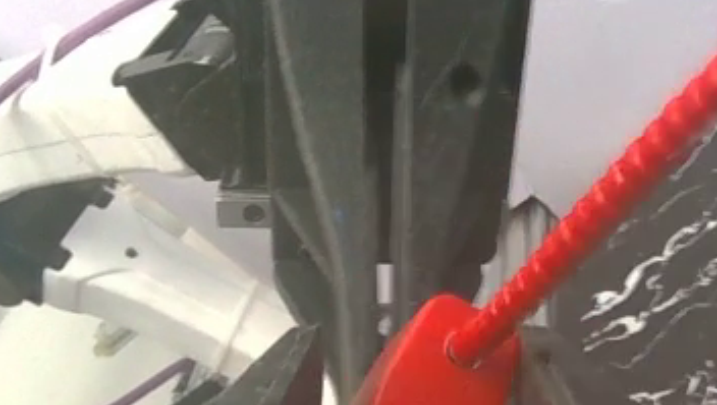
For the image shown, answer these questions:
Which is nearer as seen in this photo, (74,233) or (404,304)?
(404,304)

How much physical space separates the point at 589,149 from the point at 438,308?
2.264 feet

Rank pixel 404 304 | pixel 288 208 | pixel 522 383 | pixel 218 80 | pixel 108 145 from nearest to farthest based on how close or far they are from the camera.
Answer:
pixel 522 383
pixel 404 304
pixel 288 208
pixel 218 80
pixel 108 145

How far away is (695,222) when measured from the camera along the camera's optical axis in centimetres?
63.1

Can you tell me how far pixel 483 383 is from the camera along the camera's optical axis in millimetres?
132

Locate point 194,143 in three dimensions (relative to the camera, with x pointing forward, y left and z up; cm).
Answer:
(33.4, 6.0, 2.2)

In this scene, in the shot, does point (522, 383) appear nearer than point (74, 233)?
Yes

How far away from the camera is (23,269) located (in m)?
0.498

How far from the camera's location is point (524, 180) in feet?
2.698

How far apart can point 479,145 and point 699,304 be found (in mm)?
428

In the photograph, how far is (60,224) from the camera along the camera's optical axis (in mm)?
511

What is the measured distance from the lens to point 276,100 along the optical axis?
20.8 cm

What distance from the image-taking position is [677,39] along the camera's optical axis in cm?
71.9

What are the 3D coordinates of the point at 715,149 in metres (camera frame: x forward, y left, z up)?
(0.668, -0.279, 0.041)

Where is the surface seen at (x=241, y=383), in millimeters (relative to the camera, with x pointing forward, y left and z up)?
(112, 14, -23)

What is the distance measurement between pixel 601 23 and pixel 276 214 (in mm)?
562

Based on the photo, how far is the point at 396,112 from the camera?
7.60 inches

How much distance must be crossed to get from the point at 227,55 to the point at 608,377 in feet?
1.293

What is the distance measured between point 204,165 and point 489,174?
158 millimetres

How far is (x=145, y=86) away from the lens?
0.331 meters

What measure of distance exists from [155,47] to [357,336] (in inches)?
8.26

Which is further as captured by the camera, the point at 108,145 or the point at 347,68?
the point at 108,145

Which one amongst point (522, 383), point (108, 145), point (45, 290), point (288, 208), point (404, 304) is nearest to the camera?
point (522, 383)
